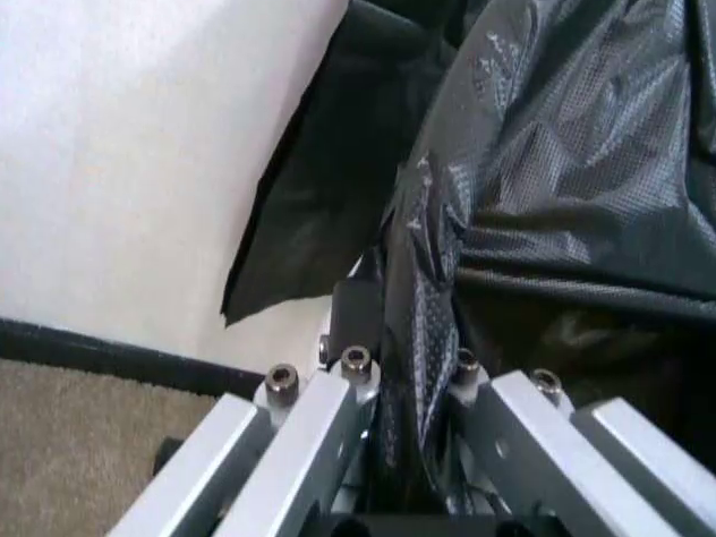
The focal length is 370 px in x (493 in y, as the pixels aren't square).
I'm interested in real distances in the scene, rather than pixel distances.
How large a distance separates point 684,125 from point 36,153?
39.7cm

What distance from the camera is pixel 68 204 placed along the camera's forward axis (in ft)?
1.019

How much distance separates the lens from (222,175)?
32.0cm

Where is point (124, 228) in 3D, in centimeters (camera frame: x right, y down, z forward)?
(-21.4, -2.8, 33.4)

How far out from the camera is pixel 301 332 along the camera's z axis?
468mm

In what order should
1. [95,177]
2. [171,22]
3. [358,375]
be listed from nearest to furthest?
[358,375] → [171,22] → [95,177]

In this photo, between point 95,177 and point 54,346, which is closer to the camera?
point 95,177

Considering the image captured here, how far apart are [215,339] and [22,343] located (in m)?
0.197

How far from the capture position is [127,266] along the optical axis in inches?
14.15

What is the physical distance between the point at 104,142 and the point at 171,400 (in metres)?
0.281

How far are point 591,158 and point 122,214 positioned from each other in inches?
13.86

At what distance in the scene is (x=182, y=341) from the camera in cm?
44.1

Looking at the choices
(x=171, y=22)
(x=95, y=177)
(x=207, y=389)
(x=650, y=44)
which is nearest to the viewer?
(x=650, y=44)

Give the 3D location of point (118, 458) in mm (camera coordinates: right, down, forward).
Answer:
(-273, 162, 414)

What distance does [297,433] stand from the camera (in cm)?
7.1

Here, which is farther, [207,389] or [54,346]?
[207,389]

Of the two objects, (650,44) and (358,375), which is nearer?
(358,375)

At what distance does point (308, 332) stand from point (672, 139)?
394mm

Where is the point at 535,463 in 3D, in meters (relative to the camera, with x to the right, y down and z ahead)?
(0.034, 0.028, 0.070)

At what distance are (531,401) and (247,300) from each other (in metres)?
0.288

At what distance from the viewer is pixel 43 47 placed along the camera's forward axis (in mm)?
243

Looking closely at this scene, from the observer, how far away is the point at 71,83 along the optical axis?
258 millimetres

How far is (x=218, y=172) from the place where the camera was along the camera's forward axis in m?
0.318
